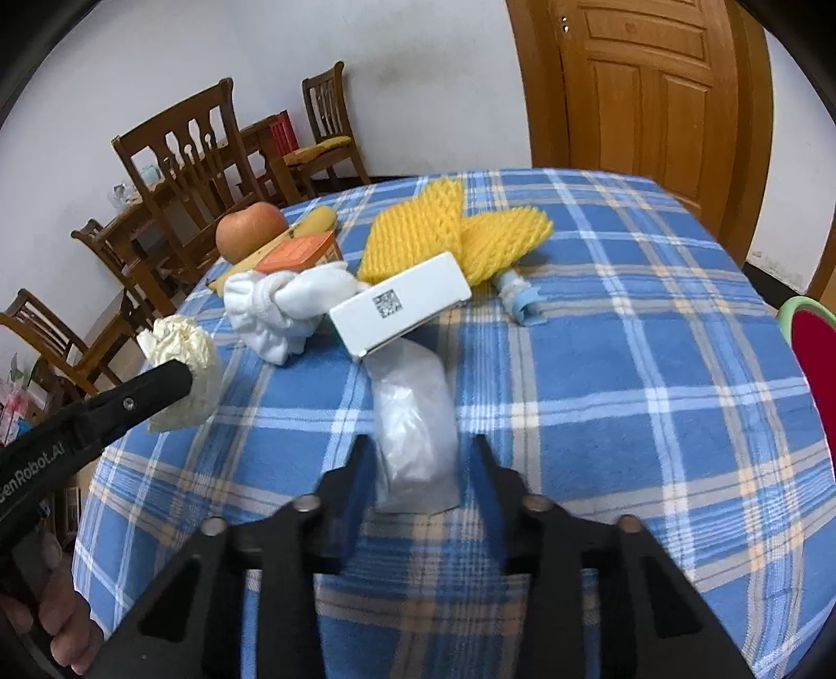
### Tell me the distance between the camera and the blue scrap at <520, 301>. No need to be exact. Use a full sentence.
From the look of it, the blue scrap at <520, 301> is 15 cm from the camera.

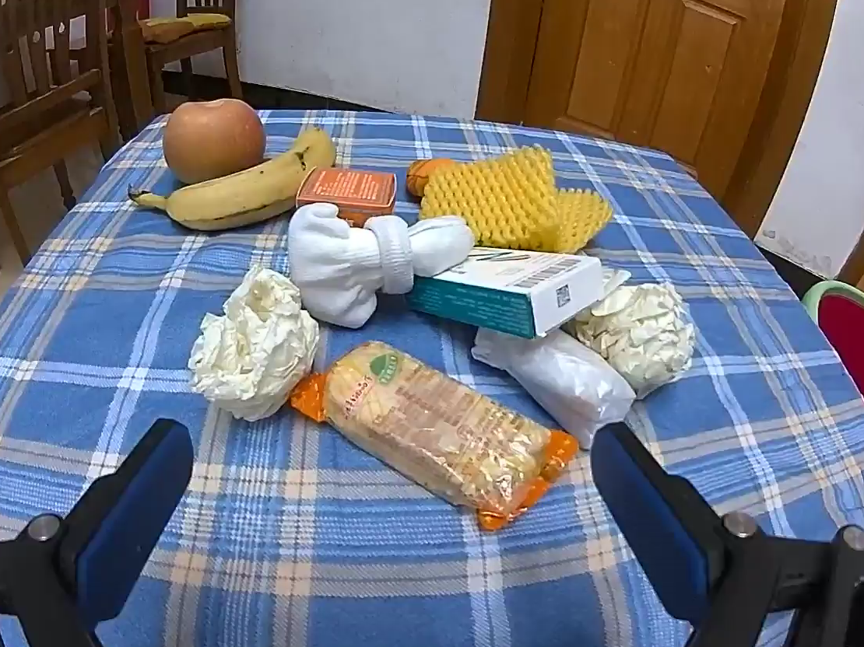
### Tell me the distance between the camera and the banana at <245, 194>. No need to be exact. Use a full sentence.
From the look of it, the banana at <245, 194> is 27 cm from the camera.

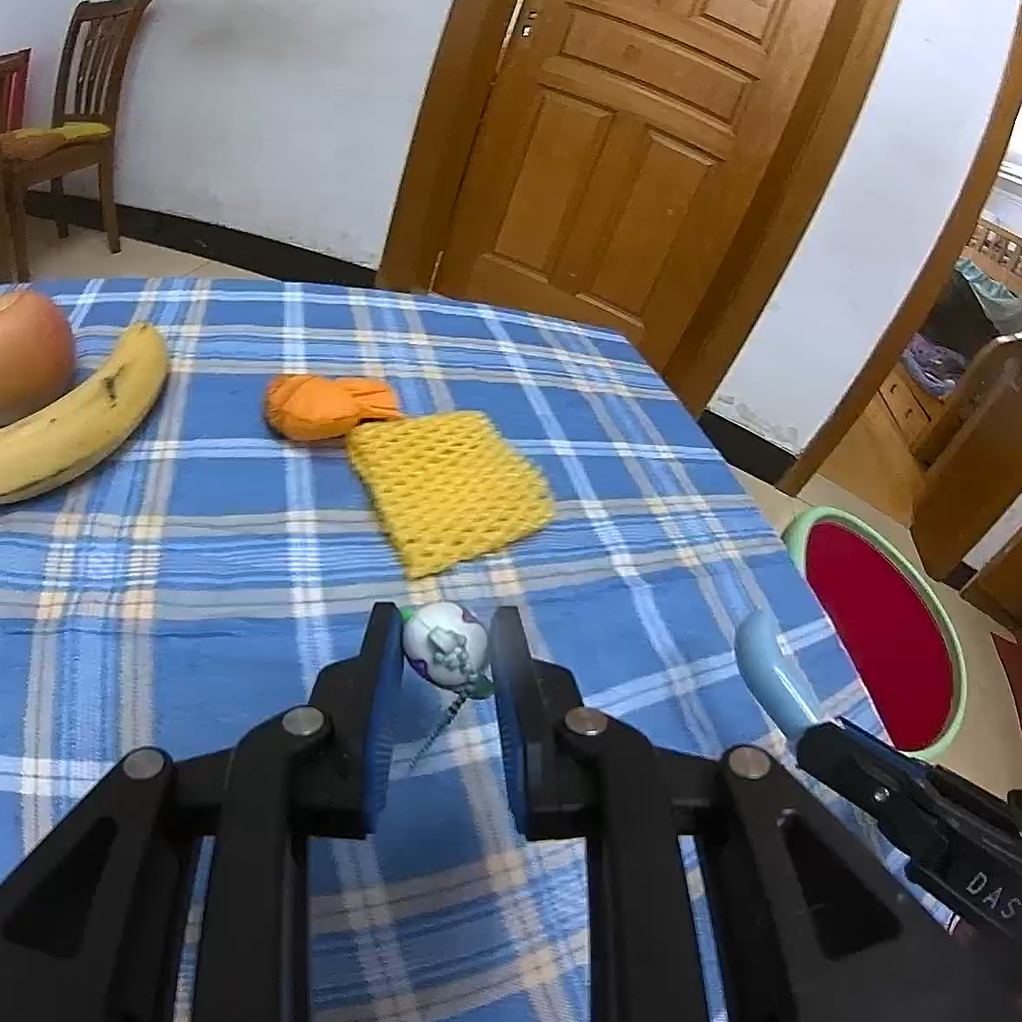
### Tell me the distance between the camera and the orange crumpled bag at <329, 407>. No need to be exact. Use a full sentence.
From the look of it, the orange crumpled bag at <329, 407> is 23 cm from the camera.

